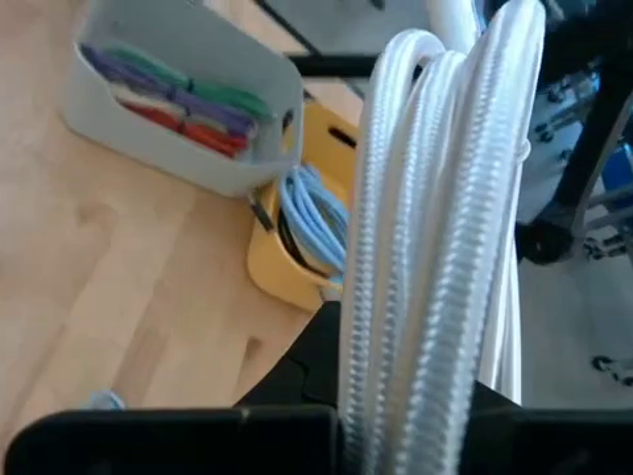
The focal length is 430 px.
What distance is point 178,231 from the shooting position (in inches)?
14.68

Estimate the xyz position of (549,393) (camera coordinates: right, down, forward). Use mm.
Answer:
(1385, 932, 2559)

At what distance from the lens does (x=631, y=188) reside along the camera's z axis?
11.753 feet

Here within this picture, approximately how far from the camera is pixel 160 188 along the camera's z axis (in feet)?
1.239

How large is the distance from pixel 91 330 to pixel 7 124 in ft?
0.551

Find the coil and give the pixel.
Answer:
(439, 224)

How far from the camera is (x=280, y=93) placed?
1.455 feet

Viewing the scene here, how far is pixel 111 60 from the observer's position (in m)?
0.341

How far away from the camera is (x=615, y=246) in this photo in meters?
3.737

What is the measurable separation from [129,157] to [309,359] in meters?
0.348

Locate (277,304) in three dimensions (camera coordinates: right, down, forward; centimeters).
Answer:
(-3.9, 6.5, 41.6)

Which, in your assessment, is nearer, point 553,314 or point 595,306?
point 553,314

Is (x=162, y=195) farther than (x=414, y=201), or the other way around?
(x=162, y=195)

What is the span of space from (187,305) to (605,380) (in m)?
3.764

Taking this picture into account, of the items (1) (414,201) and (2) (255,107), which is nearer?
(1) (414,201)

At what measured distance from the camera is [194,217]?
389mm

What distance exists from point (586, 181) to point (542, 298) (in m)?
2.841

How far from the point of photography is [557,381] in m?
2.679
